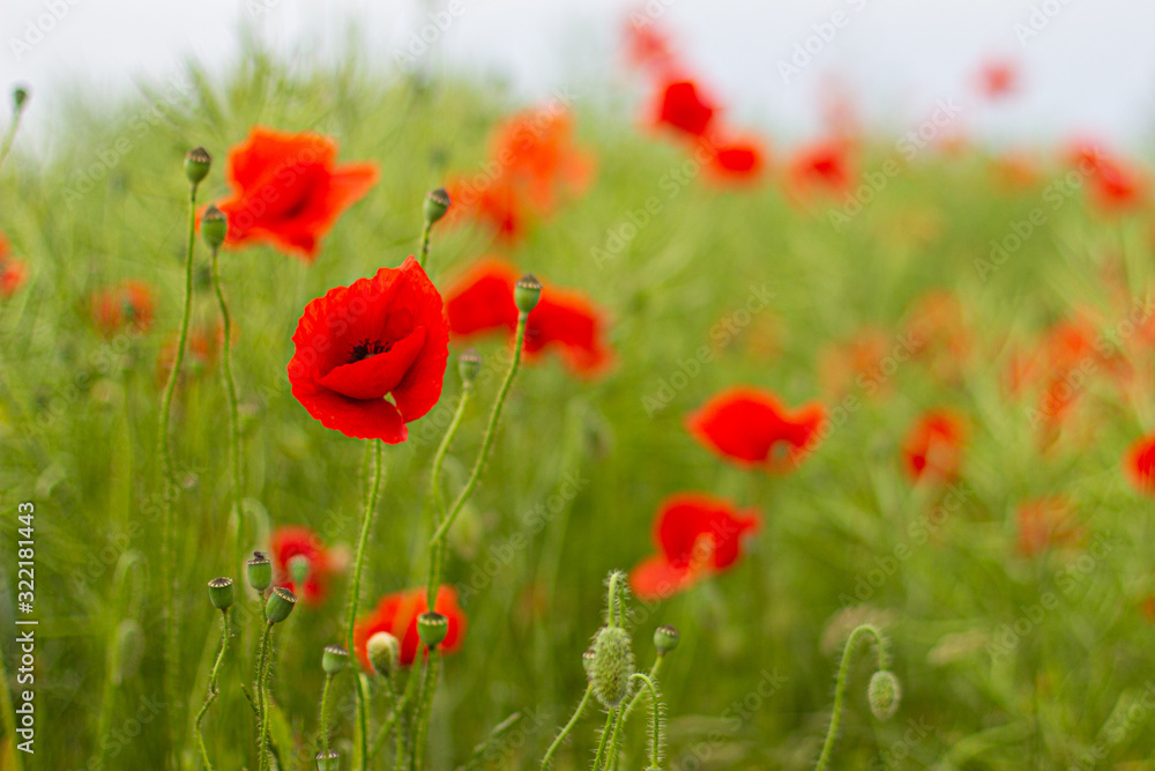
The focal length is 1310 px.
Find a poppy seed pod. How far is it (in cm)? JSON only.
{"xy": [612, 665], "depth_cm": 42.3}
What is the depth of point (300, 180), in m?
0.562
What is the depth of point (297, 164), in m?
0.556
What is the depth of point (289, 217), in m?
0.565
